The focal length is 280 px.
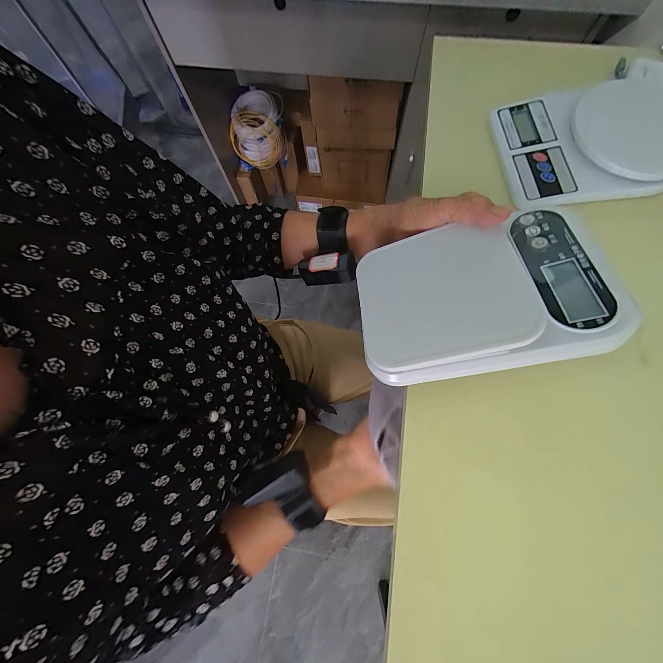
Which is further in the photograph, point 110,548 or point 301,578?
point 301,578

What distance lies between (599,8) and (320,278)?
0.731 metres

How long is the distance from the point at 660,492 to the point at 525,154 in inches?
15.39

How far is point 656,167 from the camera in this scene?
1.082 feet

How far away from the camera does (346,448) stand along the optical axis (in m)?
0.308

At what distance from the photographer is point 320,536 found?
35.64 inches

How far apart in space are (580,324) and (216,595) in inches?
15.32

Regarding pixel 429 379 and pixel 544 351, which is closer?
pixel 544 351

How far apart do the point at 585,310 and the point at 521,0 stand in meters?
0.671

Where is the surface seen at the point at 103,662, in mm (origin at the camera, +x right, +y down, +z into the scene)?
(-164, 238, 202)

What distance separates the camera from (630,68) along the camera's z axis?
0.397m

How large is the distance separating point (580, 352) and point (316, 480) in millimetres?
264

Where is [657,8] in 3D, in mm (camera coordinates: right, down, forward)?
(541, -536, 465)

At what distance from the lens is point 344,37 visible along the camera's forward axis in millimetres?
662

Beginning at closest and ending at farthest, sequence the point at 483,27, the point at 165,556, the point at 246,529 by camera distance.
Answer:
the point at 165,556
the point at 246,529
the point at 483,27

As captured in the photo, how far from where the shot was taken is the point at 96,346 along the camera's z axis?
17.3cm

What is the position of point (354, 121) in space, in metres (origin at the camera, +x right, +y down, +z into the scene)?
(0.071, -0.653, 0.874)

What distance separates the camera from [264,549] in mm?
280

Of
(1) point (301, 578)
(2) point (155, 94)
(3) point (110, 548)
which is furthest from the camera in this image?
(2) point (155, 94)

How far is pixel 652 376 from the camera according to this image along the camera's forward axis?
0.289m

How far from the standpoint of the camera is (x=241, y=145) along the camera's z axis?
1.073 metres

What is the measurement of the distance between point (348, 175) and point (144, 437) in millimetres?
1164

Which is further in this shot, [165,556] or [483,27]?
[483,27]
